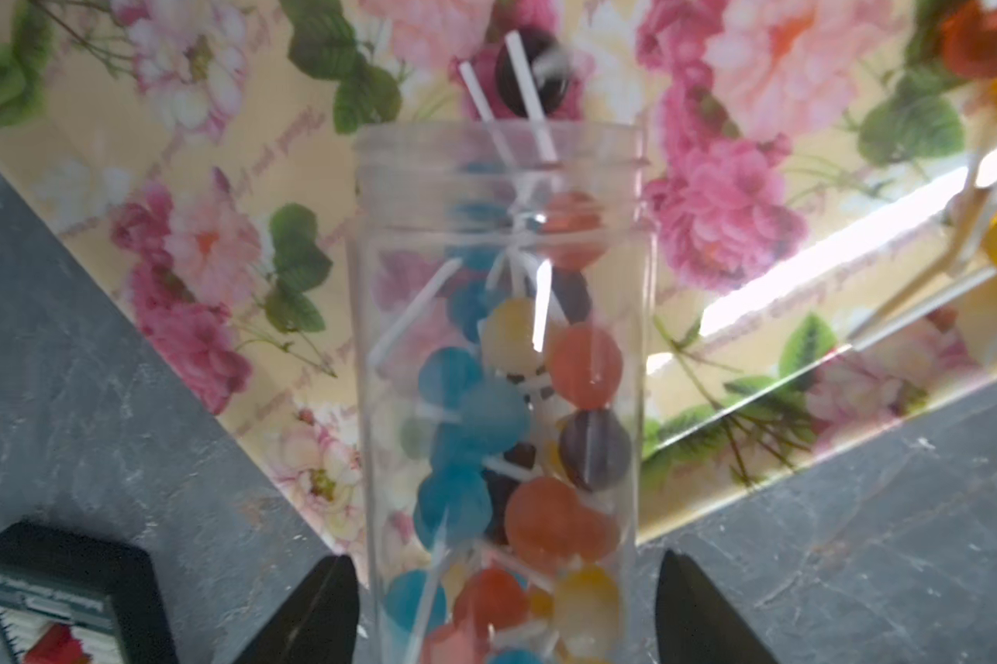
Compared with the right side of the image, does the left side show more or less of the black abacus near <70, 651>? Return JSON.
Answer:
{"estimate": "more"}
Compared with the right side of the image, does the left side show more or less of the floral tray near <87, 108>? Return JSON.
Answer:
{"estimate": "more"}
